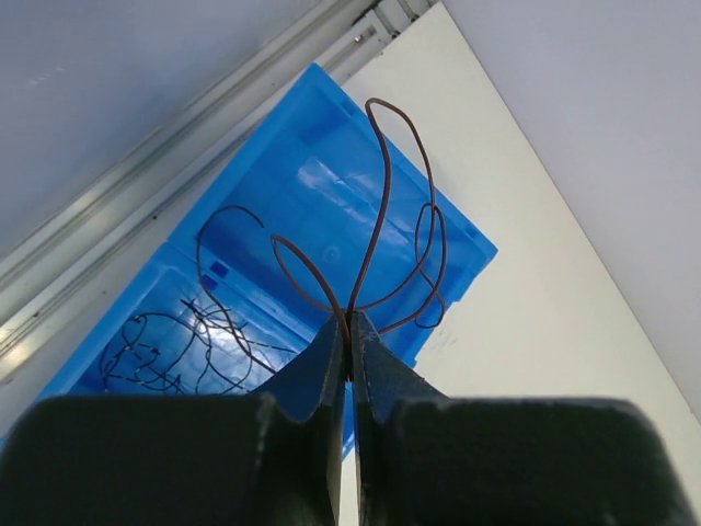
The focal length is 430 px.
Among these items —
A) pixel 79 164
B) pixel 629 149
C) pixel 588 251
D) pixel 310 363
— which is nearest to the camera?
pixel 310 363

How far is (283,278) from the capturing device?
398mm

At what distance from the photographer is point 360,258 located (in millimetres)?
425

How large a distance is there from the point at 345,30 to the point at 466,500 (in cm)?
45.8

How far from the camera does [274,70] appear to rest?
1.282 feet

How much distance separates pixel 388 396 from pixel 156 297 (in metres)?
0.326

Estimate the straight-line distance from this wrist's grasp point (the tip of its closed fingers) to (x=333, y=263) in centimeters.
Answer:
26.8

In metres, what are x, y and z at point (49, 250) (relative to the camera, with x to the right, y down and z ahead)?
(-0.243, -0.016, 0.340)

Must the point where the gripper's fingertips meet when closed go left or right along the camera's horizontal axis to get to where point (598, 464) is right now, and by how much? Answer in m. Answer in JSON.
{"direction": "right", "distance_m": 0.019}

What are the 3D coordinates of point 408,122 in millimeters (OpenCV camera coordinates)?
(55, -150, 435)

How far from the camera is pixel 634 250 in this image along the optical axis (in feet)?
1.626

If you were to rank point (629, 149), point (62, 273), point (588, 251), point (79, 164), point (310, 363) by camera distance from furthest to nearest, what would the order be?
point (588, 251) → point (629, 149) → point (62, 273) → point (79, 164) → point (310, 363)

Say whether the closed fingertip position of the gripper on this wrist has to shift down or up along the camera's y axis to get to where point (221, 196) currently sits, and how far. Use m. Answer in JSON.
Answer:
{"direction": "up", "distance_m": 0.063}

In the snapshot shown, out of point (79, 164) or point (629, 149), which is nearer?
point (79, 164)

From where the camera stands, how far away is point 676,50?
0.319 m

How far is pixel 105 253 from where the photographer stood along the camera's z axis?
1.162 ft

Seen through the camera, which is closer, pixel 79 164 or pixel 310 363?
pixel 310 363

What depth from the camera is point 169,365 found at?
368mm

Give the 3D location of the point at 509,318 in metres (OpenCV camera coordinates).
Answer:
(0.183, 0.057, 0.503)

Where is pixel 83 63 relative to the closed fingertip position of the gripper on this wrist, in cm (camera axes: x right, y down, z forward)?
(-12.7, -11.5, 5.2)

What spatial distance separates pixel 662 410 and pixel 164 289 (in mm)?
690

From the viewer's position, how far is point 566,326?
53.8 cm

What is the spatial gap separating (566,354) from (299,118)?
17.12 inches

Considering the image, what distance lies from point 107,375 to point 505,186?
1.429ft

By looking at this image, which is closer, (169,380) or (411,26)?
(169,380)

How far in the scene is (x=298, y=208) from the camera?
398 mm

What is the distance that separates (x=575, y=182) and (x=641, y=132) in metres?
0.104
